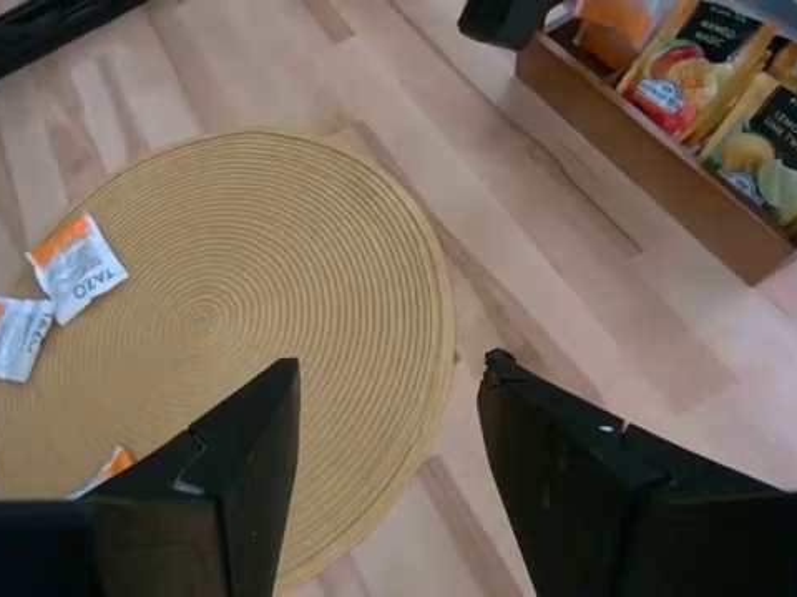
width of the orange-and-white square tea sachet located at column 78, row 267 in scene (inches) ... 2.5
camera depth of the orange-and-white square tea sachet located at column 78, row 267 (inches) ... 17.3
